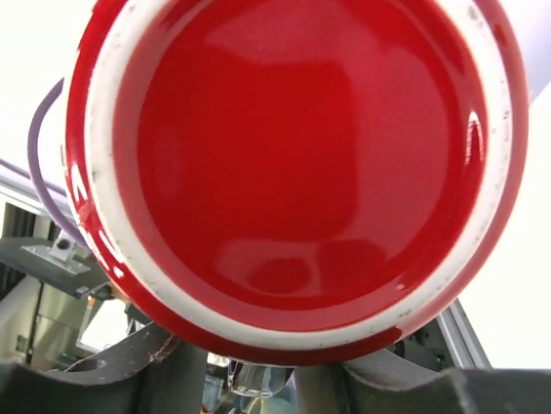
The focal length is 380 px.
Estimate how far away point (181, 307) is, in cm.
6.5
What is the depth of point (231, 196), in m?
0.07
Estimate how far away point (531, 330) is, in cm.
37.9
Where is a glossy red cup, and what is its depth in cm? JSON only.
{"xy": [295, 170], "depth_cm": 7.1}
